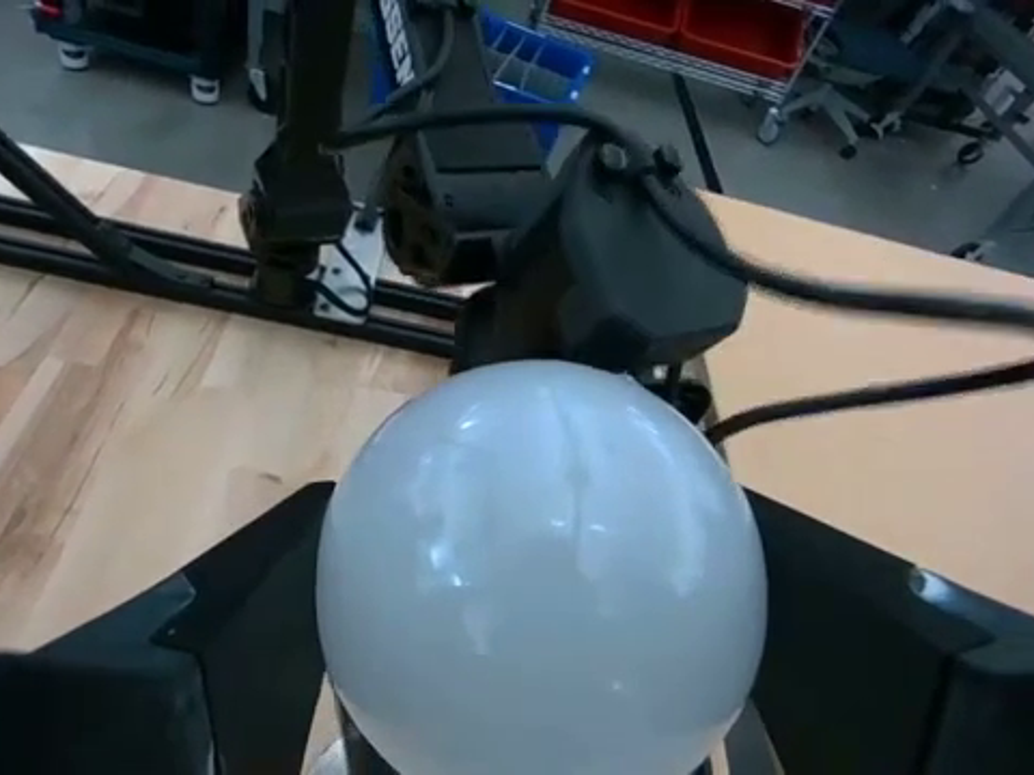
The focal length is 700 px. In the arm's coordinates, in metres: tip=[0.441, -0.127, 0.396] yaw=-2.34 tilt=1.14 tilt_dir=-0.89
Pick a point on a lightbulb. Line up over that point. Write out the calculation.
Lightbulb: at (543, 565)
Where the gripper would land: (525, 509)
Error right in the picture ≈ -0.005 m (as if seen from straight overhead; perspective puts the point's pixel right of the landing spot)
Error up in the picture ≈ -0.022 m
Picture right, in the arm's axes = (cos(yaw), sin(yaw)) = (cos(-2.34), sin(-2.34)) = (-0.696, -0.718)
Picture up, in the arm's axes = (-sin(yaw), cos(yaw)) = (0.718, -0.696)
Move = error right × picture right + error up × picture up = -0.005 × (-0.696, -0.718) + (-0.022) × (0.718, -0.696) = (-0.012, 0.019) m
Goal = tip + move = (0.441, -0.127) + (-0.012, 0.019) = (0.429, -0.108) m
Distance to move = √((-0.012)² + 0.019²) = 0.022 m
Already lined up (within 0.02 m)? 0.022 ≥ 0.02, so no
